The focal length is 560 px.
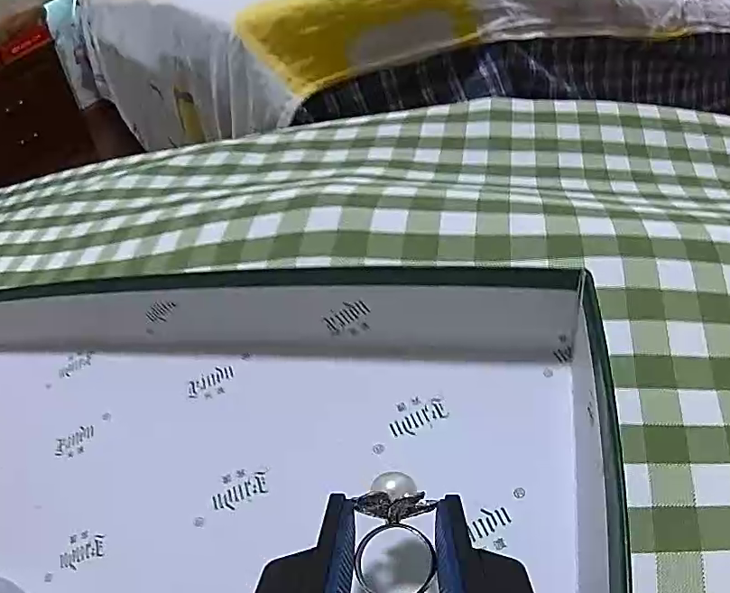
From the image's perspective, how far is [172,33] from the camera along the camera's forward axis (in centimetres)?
55.9

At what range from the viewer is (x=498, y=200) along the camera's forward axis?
0.243 m

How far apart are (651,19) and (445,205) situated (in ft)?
1.846

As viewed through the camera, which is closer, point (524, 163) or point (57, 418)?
point (57, 418)

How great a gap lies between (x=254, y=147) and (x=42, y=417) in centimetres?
23.7

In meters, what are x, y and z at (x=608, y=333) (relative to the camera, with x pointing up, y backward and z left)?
(-0.011, -0.182, -0.085)

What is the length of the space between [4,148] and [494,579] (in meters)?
2.247

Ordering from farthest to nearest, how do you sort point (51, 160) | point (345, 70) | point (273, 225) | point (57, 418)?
point (51, 160) > point (345, 70) > point (273, 225) > point (57, 418)

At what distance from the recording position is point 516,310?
0.553ft

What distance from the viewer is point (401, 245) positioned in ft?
0.747

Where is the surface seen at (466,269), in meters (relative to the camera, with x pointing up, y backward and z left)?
(0.008, -0.167, -0.031)

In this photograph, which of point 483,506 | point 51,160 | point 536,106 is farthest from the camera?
point 51,160

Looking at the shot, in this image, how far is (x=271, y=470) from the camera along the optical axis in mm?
164

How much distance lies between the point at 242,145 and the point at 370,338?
242 mm

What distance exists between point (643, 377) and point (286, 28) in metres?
0.382

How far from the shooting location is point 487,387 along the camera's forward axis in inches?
6.81

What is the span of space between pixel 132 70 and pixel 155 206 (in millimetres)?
738

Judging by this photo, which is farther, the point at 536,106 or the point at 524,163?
the point at 536,106

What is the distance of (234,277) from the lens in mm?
186

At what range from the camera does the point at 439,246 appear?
0.734ft

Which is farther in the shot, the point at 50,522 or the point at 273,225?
the point at 273,225

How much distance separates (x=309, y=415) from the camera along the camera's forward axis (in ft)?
0.581

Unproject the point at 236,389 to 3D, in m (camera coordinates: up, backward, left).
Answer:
(-0.032, -0.191, 0.045)
